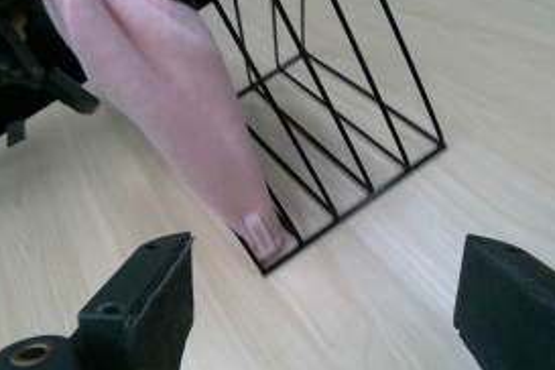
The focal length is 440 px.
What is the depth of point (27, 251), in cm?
39.0
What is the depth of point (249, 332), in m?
0.281
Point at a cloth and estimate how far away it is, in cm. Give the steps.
Pixel: (137, 35)
Opposite edges: (144, 130), (220, 59)
Size in the image = sqrt((220 - 144)**2 + (130 - 59)**2) = 104 px
True size ~ 5.2 cm
Distance from the camera = focal length * true size / size in the image = 440 * 5.2 / 104 = 22.0 cm
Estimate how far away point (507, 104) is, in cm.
31.7
